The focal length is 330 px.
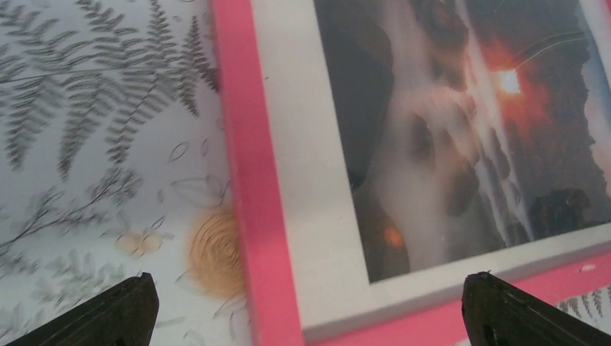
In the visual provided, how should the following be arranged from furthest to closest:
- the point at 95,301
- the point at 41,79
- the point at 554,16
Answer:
the point at 554,16 → the point at 41,79 → the point at 95,301

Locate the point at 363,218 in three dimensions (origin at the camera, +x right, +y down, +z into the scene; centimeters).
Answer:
(3.2, 2.6, 18.6)

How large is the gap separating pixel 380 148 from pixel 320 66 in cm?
6.1

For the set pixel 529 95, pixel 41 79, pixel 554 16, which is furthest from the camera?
pixel 554 16

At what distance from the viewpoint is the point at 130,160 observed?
0.157 m

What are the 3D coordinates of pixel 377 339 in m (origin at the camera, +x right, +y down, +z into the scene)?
(0.038, 0.088, 0.173)

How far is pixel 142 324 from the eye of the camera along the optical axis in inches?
3.48

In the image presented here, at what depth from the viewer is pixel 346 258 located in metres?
0.176

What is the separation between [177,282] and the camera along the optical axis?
152 mm

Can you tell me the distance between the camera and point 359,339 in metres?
0.168

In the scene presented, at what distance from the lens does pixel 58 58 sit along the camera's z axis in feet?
0.508

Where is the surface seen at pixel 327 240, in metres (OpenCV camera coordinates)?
(0.012, 0.036, 0.175)

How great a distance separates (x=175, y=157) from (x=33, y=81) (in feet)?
0.234

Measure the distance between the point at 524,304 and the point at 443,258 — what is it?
0.137m

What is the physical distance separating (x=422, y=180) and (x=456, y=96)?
75 mm

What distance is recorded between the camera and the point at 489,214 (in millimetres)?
222

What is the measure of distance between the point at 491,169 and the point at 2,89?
284 millimetres

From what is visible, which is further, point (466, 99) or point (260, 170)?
point (466, 99)

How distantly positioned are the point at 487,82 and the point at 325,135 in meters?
0.152

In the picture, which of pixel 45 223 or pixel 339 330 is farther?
pixel 339 330

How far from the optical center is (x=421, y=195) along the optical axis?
0.205 metres

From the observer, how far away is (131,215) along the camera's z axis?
151 millimetres

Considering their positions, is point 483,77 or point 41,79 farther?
point 483,77
